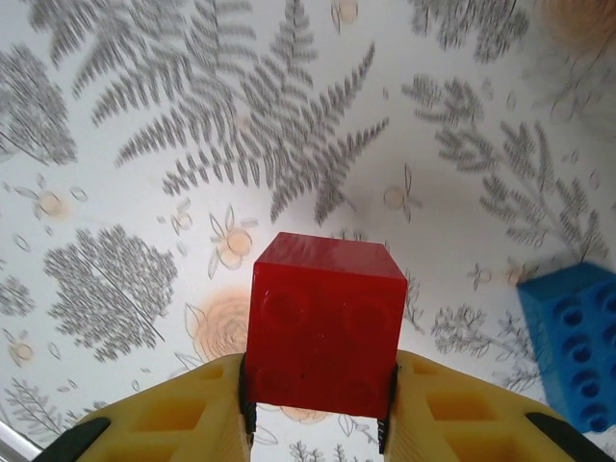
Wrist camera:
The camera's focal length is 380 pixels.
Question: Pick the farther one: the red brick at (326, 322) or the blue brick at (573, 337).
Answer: the blue brick

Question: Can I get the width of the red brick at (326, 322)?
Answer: about 0.032 m

